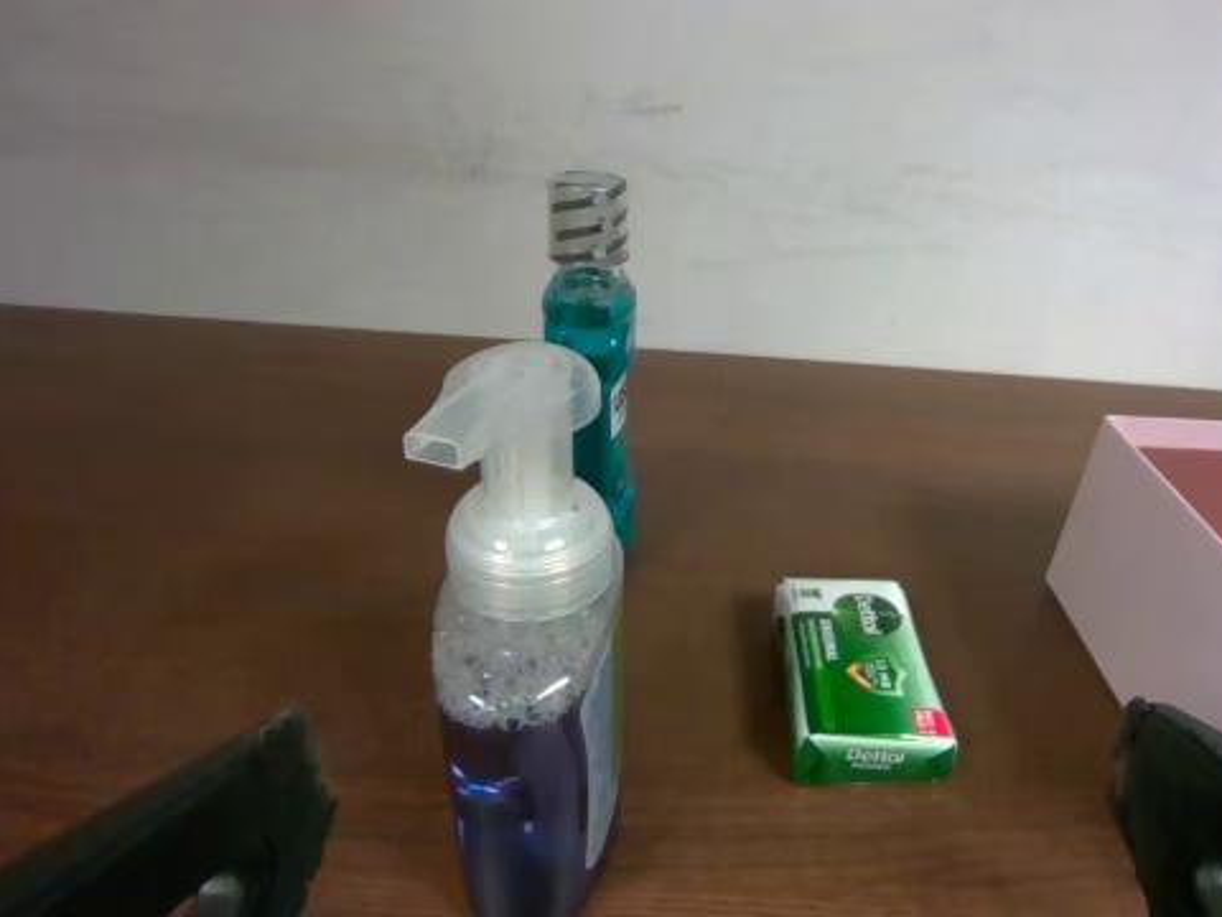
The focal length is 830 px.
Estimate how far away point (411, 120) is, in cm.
55.7
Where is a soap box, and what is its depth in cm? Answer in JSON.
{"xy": [871, 734], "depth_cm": 28.8}
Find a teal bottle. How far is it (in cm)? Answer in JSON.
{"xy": [589, 301], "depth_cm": 32.9}
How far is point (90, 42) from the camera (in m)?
0.53
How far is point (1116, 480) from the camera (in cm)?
34.8
